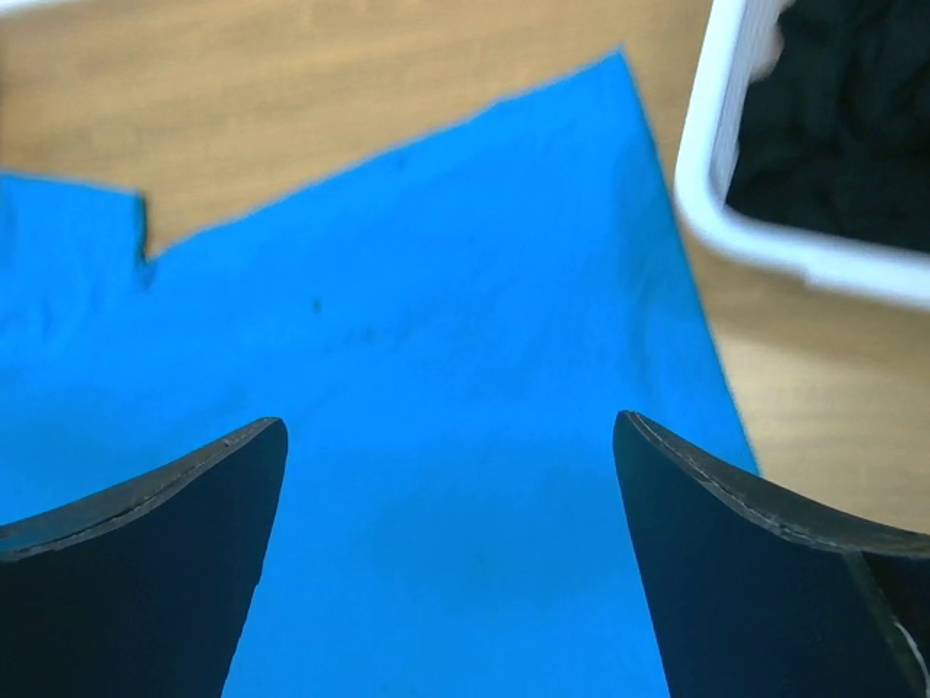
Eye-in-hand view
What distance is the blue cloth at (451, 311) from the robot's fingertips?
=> I estimate 234 mm.
